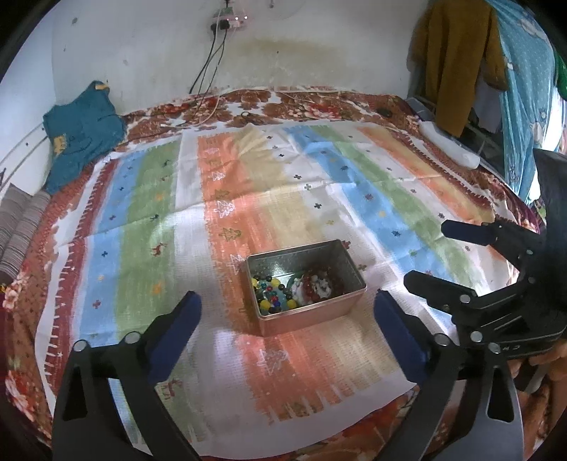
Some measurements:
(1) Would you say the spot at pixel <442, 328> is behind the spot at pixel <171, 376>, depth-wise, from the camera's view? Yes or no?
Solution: Yes.
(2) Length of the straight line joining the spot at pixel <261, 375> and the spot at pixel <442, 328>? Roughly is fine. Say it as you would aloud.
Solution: Eleven inches.
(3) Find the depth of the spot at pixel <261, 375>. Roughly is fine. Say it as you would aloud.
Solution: Nine inches.
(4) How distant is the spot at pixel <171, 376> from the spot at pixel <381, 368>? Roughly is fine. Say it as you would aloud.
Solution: Eleven inches.
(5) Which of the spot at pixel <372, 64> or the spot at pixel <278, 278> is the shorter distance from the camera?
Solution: The spot at pixel <278, 278>.
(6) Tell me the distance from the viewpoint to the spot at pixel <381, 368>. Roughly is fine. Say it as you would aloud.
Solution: Nine inches.
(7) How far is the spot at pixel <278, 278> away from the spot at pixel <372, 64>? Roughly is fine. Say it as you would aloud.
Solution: Fifty-two inches.
